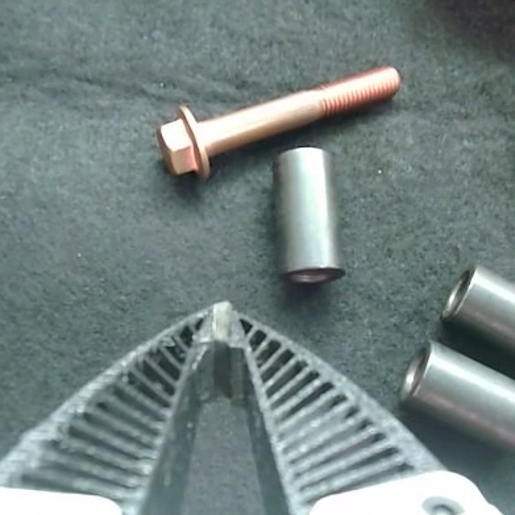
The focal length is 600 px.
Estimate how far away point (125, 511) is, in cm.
7.9
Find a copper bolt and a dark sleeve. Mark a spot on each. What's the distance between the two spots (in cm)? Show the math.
Copper bolt: at (275, 119), depth ≈ 16.2 cm
Dark sleeve: at (308, 214), depth ≈ 15.5 cm
Gap across the image ≈ 2.7 cm
Depth gap = 16.2 − 15.5 = 0.7 cm
Straight-line distance = √(gap across the image² + depth gap²) = √(2.7² + 0.7²) = 2.8 cm
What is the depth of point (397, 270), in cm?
16.4
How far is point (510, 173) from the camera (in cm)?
17.6
